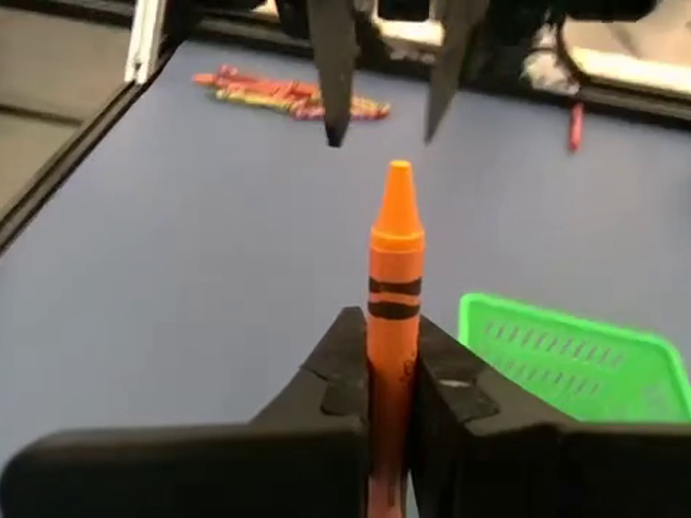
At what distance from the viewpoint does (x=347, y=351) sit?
81 mm

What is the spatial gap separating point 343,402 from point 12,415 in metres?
0.24

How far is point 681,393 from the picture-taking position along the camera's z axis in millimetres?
225

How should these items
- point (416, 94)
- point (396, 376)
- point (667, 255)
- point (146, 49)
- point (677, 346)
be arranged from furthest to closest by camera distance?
point (416, 94) → point (146, 49) → point (667, 255) → point (677, 346) → point (396, 376)

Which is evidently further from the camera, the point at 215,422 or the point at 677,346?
the point at 677,346

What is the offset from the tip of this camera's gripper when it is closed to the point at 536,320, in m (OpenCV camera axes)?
(0.091, 0.013, 0.136)

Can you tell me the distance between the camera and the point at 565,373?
0.863 feet

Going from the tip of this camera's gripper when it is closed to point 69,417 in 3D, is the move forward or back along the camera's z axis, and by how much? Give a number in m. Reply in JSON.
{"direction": "forward", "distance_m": 0.122}

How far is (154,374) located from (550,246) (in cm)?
29.9

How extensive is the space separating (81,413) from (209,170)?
209 mm

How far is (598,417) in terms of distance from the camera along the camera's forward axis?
271 mm

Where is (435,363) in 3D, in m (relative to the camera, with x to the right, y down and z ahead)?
(0.015, 0.017, 0.077)

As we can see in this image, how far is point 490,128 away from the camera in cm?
48.1

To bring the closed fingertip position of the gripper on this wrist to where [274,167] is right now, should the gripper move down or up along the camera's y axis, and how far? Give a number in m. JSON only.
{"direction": "up", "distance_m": 0.095}

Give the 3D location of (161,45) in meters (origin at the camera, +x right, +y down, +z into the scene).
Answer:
(-0.191, -0.222, 0.480)

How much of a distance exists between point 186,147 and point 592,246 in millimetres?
343

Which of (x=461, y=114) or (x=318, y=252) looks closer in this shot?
(x=318, y=252)

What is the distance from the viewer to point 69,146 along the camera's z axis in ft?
1.22

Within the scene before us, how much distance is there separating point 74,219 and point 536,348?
310 mm

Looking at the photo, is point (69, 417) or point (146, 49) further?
point (146, 49)

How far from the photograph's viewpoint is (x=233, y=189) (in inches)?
14.41

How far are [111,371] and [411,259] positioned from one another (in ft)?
0.76

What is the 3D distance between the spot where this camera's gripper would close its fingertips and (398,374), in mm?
31

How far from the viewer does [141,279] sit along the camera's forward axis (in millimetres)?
295

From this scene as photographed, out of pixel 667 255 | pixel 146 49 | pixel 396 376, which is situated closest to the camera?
pixel 396 376

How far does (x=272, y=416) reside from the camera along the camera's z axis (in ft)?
0.20

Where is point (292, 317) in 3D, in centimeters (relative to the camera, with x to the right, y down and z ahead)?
(-3.3, 3.6, 29.2)
